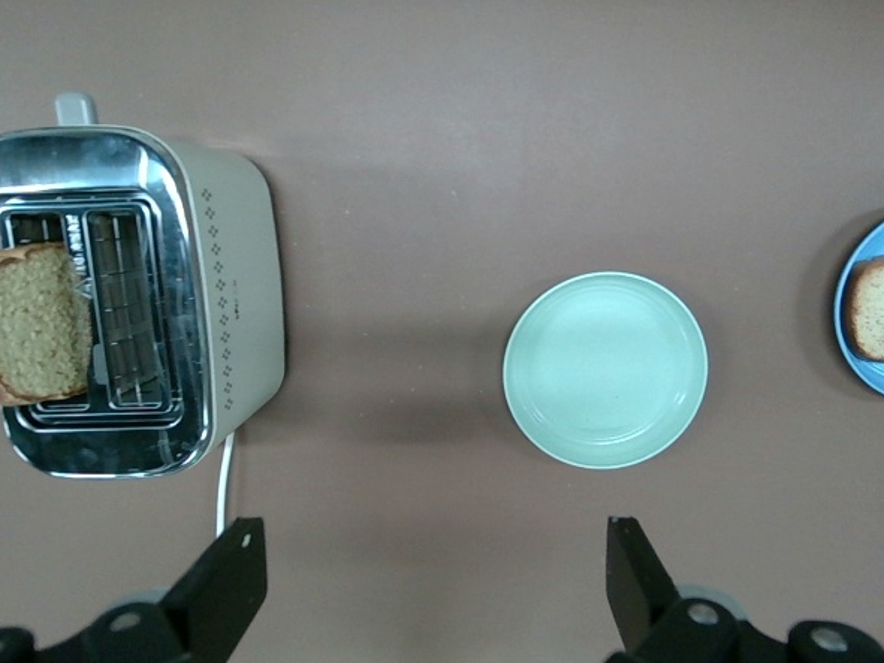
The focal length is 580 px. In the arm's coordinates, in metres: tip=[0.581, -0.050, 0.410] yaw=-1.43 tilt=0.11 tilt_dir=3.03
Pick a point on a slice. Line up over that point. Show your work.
Slice: pixel (39, 315)
Where the gripper would land: (475, 292)
Gap right in the image ≈ -0.290 m
Gap up in the image ≈ 0.020 m, after correcting for the viewing angle (in raw pixels, the point is below the landing spot)
Image right, in the arm's axes = (cos(yaw), sin(yaw)) = (cos(-1.43), sin(-1.43)) = (0.140, -0.990)
Image up, in the arm's axes = (-sin(yaw), cos(yaw)) = (0.990, 0.140)
Move = gap right × image right + gap up × image up = -0.290 × (0.140, -0.990) + 0.020 × (0.990, 0.140) = (-0.021, 0.290) m
Target = tip + move = (0.581, -0.050) + (-0.021, 0.290) = (0.560, 0.240) m
Length of the move = √((-0.021)² + 0.290²) = 0.291 m
Already lined up (within 0.02 m)? 0.291 ≥ 0.02, so no
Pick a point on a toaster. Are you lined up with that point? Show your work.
Toaster: pixel (162, 222)
Where the gripper would land: (475, 292)
Gap right in the image ≈ -0.205 m
Gap up in the image ≈ 0.081 m
Image right, in the arm's axes = (cos(yaw), sin(yaw)) = (cos(-1.43), sin(-1.43)) = (0.140, -0.990)
Image up, in the arm's axes = (-sin(yaw), cos(yaw)) = (0.990, 0.140)
Move = gap right × image right + gap up × image up = -0.205 × (0.140, -0.990) + 0.081 × (0.990, 0.140) = (0.051, 0.214) m
Target = tip + move = (0.581, -0.050) + (0.051, 0.214) = (0.632, 0.164) m
Length of the move = √(0.051² + 0.214²) = 0.220 m
Lined up (within 0.02 m)? 0.220 ≥ 0.02, so no
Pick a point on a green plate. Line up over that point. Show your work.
Green plate: pixel (608, 362)
Where the gripper would land: (475, 292)
Gap right in the image ≈ 0.132 m
Gap up in the image ≈ -0.072 m
Image right, in the arm's axes = (cos(yaw), sin(yaw)) = (cos(-1.43), sin(-1.43)) = (0.140, -0.990)
Image up, in the arm's axes = (-sin(yaw), cos(yaw)) = (0.990, 0.140)
Move = gap right × image right + gap up × image up = 0.132 × (0.140, -0.990) + (-0.072) × (0.990, 0.140) = (-0.053, -0.141) m
Target = tip + move = (0.581, -0.050) + (-0.053, -0.141) = (0.528, -0.191) m
Length of the move = √((-0.053)² + (-0.141)²) = 0.151 m
Already lined up (within 0.02 m)? 0.151 ≥ 0.02, so no
